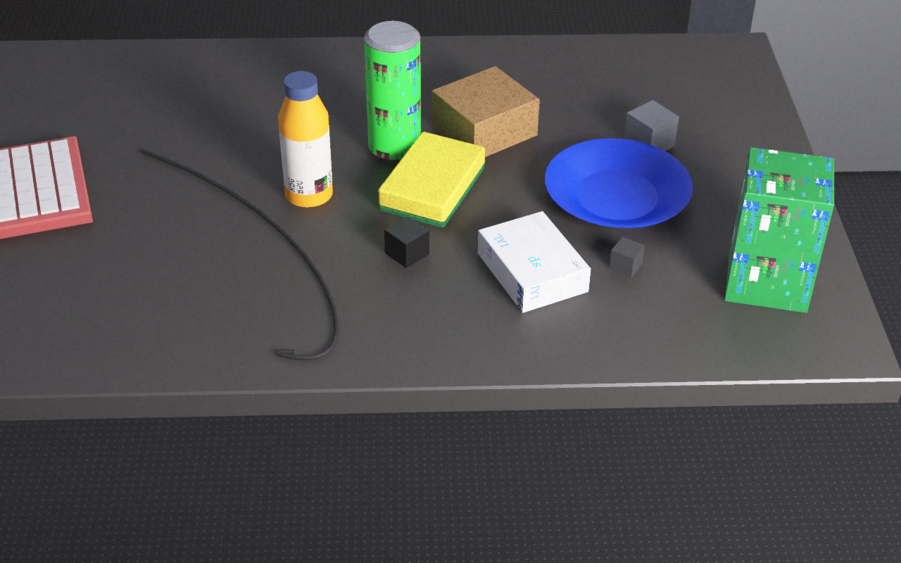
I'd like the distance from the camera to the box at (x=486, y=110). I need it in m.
1.36m

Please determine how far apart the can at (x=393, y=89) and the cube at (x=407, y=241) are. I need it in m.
0.17m

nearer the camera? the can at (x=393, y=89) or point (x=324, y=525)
the can at (x=393, y=89)

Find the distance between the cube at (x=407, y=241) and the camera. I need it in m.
1.23m

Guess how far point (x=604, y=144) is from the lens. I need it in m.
1.36m

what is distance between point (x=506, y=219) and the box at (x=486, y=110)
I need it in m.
0.13m

